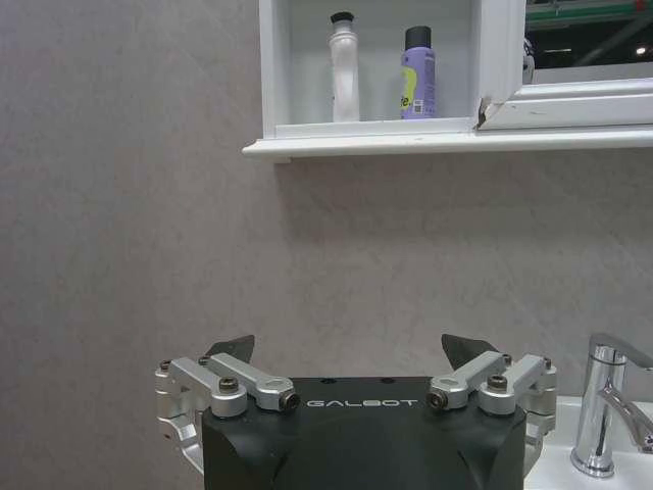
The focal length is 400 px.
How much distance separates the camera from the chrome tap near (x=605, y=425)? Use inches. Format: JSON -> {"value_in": 20.3}
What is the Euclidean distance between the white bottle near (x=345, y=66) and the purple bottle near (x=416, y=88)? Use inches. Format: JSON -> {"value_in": 3.9}
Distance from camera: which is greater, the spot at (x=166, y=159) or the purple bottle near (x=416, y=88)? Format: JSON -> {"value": "spot at (x=166, y=159)"}
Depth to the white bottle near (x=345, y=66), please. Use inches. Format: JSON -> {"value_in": 20.7}
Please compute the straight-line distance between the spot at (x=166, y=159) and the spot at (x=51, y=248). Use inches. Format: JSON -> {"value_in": 11.2}
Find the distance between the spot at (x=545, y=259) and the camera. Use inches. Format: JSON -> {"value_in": 22.8}
